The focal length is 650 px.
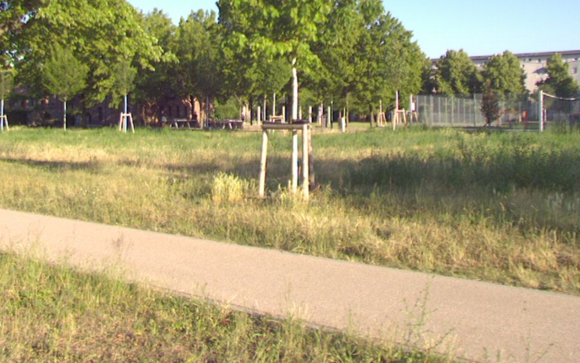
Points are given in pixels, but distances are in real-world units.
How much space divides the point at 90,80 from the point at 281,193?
46178 millimetres

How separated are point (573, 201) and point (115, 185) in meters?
7.64

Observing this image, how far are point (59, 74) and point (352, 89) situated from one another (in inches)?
815

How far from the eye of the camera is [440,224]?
7860mm

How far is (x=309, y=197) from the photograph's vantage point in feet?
34.1

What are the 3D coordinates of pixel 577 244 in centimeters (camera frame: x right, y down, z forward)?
(275, 57, 672)

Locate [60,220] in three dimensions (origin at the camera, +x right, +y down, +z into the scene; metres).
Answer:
(-3.37, 0.57, 9.36)

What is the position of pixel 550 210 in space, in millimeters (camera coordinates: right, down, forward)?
(3433, 342, 9183)

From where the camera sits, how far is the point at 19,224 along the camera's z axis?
932 cm

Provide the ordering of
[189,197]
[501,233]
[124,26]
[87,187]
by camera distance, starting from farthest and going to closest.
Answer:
[124,26]
[87,187]
[189,197]
[501,233]

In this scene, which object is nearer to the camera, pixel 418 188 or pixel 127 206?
pixel 127 206

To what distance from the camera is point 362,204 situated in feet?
31.7

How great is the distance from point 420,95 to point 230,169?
33693 millimetres

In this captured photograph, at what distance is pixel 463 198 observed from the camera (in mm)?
10476

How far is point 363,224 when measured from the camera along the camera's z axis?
317 inches

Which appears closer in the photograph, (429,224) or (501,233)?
(501,233)

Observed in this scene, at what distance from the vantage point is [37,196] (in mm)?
10897

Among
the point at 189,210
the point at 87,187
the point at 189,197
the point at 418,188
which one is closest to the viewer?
the point at 189,210

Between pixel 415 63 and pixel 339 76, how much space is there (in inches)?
405

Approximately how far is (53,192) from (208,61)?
3458 centimetres

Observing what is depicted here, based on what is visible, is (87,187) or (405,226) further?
(87,187)

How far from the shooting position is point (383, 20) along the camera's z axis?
30.6 feet

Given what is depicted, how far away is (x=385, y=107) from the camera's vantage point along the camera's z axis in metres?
46.3
